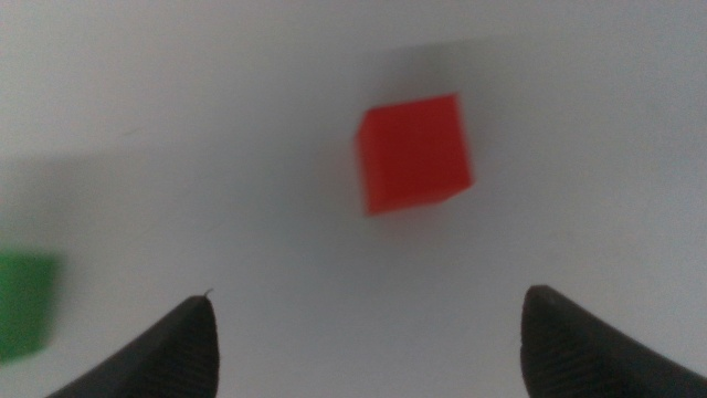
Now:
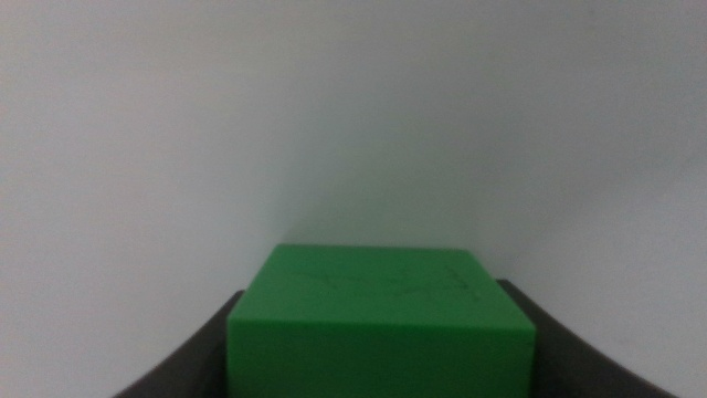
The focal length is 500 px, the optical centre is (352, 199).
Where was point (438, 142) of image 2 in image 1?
[64, 197]
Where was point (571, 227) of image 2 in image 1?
[135, 236]
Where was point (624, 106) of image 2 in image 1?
[159, 178]
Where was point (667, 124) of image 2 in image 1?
[181, 185]
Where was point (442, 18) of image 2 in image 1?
[67, 141]
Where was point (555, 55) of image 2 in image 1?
[123, 156]
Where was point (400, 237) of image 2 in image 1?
[43, 244]
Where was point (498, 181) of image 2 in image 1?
[96, 215]
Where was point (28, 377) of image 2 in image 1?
out of view
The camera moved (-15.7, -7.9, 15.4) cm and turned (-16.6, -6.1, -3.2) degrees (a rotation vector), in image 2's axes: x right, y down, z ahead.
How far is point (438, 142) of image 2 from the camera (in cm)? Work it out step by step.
Match in image 1: (64, 197)
Lens distortion: small
With the camera's turn undone = (64, 197) rotated by (16.6, 6.1, 3.2) degrees = (124, 37)
Parallax in x = 124 − 438 = -314 px
Pixels from centre = 124 − 352 = -228 px
Depth = (focal length × move right − pixels from centre × move ahead) / parallax = (500 × (-15.7) − (-228) × 15.4) / (-314) = (-7850 − (-3511.2)) / (-314) = -4338.8 / (-314) = 13.8 cm
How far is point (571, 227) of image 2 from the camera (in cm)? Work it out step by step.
Match in image 1: (135, 236)
Lens distortion: small
With the camera's turn undone = (135, 236) rotated by (16.6, 6.1, 3.2) degrees = (194, 80)
Parallax in x = 194 − 571 = -377 px
Pixels from centre = 194 − 352 = -158 px
Depth = (focal length × move right − pixels from centre × move ahead) / parallax = (500 × (-15.7) − (-158) × 15.4) / (-377) = (-7850 − (-2433.2)) / (-377) = -5416.8 / (-377) = 14.4 cm
